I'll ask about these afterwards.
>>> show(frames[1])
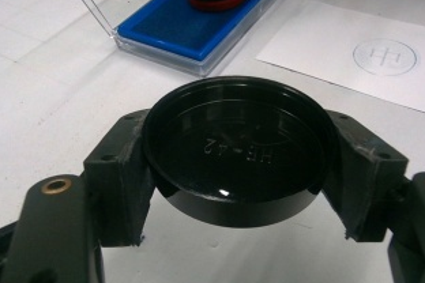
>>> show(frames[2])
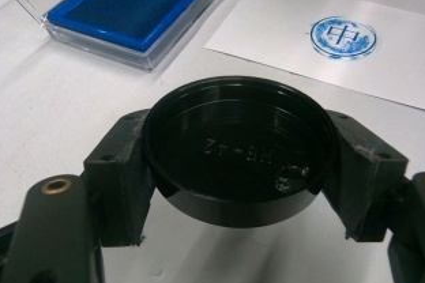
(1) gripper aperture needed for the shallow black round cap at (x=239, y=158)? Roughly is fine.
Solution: 2 inches
